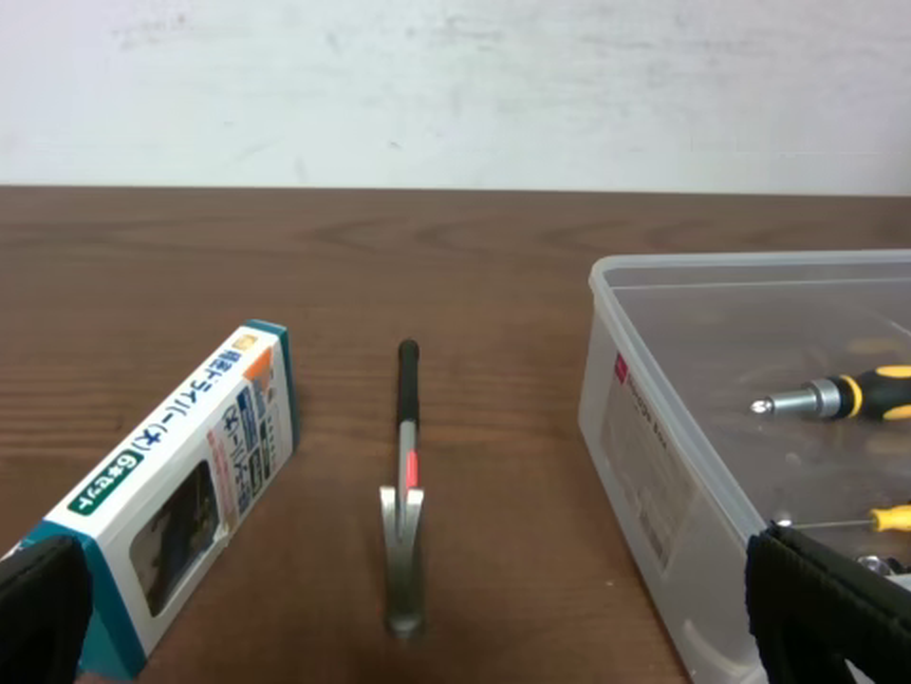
Operator: If I wanted my jaws lined up with the box at <160, 504>, how far would I slide sideways?
Robot: Left 3.9 in
Operator: What's the approach distance from the fingertips to the box at <160, 504>?
Robot: 3.9 in
